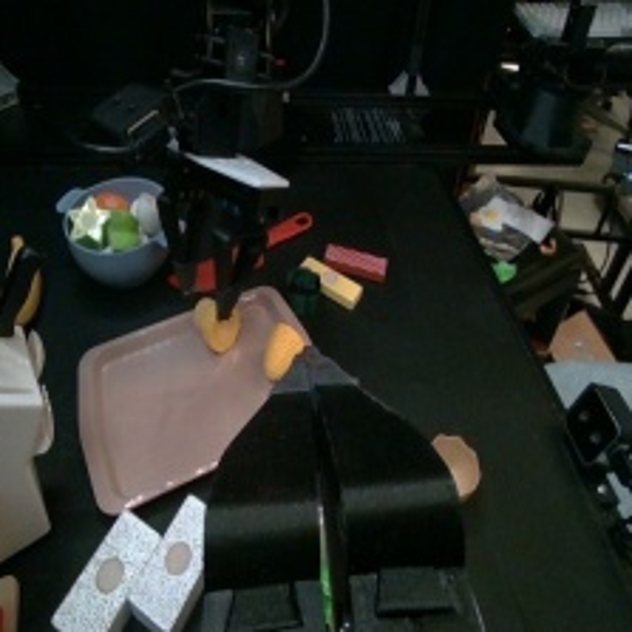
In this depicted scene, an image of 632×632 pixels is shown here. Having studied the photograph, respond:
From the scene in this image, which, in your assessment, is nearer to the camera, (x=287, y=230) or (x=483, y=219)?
(x=287, y=230)

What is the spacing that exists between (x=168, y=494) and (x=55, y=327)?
0.669 ft

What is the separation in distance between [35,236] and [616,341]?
56.07 inches

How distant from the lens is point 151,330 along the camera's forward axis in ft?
1.46

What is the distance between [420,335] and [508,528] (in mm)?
172

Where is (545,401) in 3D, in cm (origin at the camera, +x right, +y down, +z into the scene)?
(23.1, 6.4, 45.6)

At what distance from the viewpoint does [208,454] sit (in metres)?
0.38

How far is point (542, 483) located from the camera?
40.2 centimetres

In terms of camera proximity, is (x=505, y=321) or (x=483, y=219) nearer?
(x=505, y=321)

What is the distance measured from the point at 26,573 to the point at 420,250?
0.48m

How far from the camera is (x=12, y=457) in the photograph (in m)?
0.28

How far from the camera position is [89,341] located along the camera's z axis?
1.465ft

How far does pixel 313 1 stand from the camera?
749 millimetres

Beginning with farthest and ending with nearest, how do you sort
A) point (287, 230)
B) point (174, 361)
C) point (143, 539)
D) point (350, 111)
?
point (350, 111) → point (287, 230) → point (174, 361) → point (143, 539)

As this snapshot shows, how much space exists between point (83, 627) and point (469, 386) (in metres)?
0.36

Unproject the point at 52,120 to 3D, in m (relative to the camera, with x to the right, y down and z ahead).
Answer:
(-0.424, -0.236, 0.690)

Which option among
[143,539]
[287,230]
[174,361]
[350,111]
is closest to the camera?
[143,539]

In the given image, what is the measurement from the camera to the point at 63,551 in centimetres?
33.1

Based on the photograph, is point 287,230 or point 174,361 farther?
point 287,230

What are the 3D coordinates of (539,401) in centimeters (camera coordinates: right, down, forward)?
(22.5, 6.4, 45.5)

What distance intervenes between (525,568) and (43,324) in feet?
1.59

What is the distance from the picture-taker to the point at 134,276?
0.47 meters

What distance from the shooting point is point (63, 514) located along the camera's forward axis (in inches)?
13.64
